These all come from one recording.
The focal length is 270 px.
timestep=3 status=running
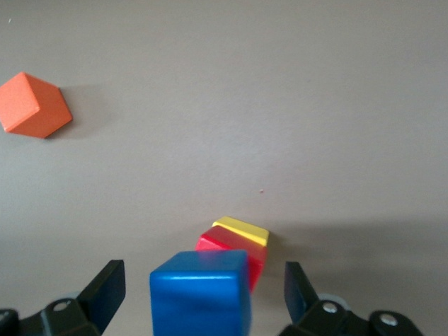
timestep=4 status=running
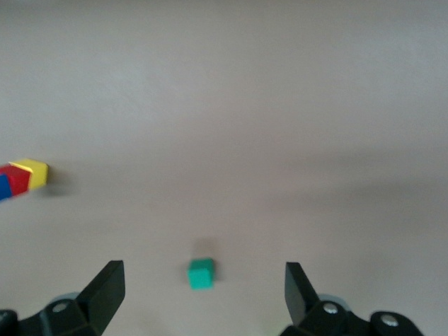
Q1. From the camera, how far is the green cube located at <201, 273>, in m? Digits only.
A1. 0.597

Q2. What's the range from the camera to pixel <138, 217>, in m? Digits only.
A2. 0.639

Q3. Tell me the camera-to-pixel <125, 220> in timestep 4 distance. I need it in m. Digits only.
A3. 0.643

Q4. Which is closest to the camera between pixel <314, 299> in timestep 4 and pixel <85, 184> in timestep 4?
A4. pixel <314, 299> in timestep 4

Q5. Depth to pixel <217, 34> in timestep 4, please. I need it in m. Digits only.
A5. 0.540

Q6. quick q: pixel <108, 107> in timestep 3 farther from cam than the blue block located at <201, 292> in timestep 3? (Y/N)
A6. Y

